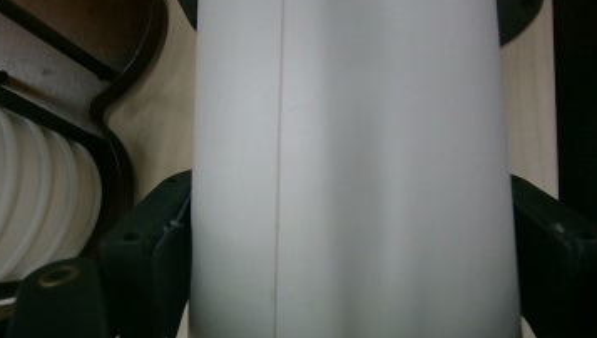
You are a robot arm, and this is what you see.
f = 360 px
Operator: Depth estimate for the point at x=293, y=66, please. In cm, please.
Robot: 5.8
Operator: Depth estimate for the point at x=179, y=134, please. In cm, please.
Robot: 18.6
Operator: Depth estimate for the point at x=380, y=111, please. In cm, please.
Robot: 5.6
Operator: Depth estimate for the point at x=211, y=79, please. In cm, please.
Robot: 6.6
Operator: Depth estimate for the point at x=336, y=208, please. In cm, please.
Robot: 5.7
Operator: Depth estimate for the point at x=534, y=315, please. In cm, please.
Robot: 7.0
